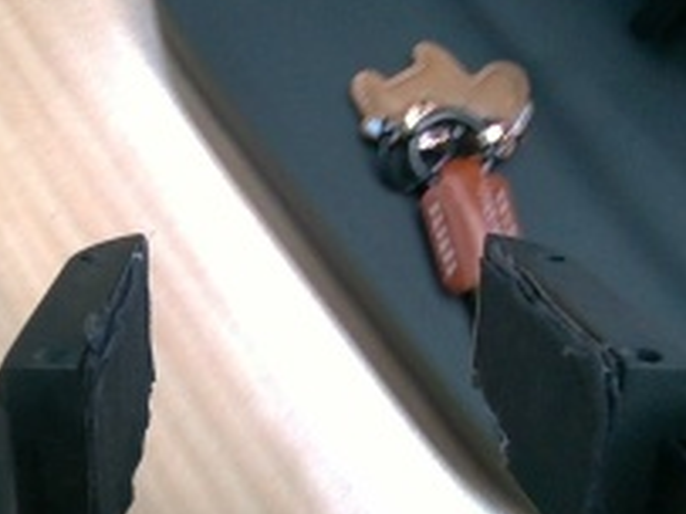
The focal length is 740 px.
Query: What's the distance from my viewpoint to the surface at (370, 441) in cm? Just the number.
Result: 21.2
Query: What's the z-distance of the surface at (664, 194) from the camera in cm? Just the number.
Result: 24.7
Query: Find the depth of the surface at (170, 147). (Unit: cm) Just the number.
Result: 23.3
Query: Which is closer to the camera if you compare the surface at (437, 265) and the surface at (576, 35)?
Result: surface at (437, 265)
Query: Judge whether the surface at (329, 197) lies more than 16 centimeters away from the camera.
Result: yes
